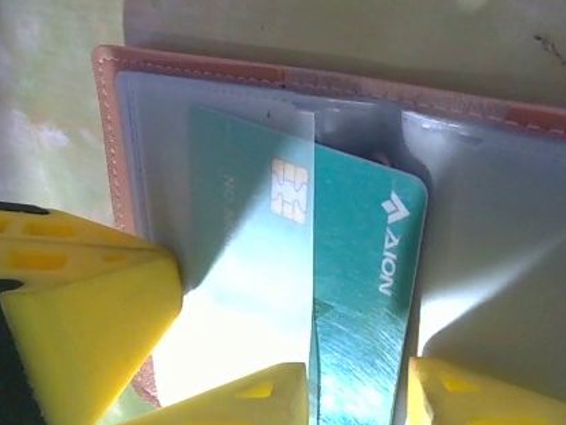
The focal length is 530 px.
How far ahead of your fingertips is the teal credit card at (369,205), counting only the way the gripper faces? around 10 mm
sideways move needed to align with the teal credit card at (369,205)? right: 2 mm
Say whether I should move up or down, in my camera's view, to point at the teal credit card at (369,205). up
